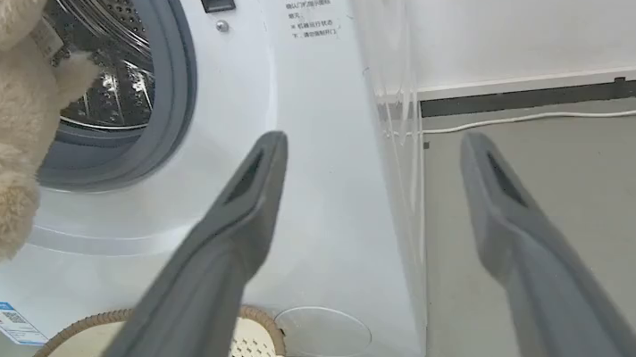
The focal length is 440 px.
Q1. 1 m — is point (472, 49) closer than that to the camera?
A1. yep

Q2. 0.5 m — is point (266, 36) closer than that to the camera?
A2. yep

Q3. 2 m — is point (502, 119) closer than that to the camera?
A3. yep

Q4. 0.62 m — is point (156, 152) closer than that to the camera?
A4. yep

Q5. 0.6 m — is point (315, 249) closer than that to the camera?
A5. yep

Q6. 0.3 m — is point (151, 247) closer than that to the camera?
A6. nope

